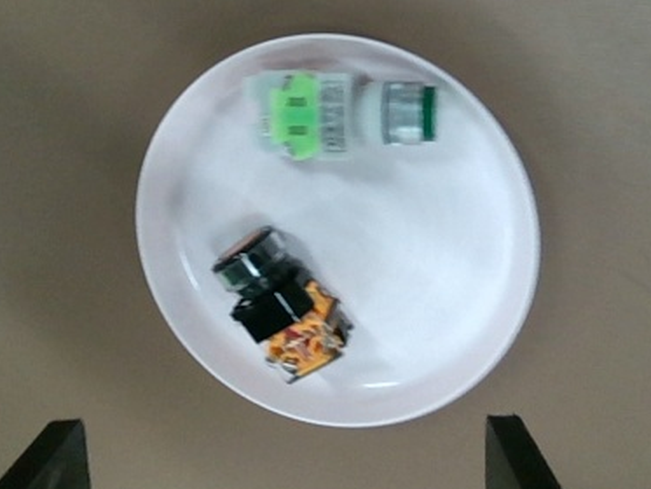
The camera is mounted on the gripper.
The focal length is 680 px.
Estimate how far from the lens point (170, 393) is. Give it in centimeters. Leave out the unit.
37.4
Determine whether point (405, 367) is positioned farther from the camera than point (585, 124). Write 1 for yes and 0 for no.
1
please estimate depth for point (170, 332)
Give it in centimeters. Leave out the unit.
36.2
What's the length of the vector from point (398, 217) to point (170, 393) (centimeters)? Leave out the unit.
16.3
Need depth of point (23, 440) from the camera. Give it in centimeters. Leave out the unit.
41.1
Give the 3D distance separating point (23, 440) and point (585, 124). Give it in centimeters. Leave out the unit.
35.7
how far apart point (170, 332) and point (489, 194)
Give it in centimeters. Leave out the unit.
18.1
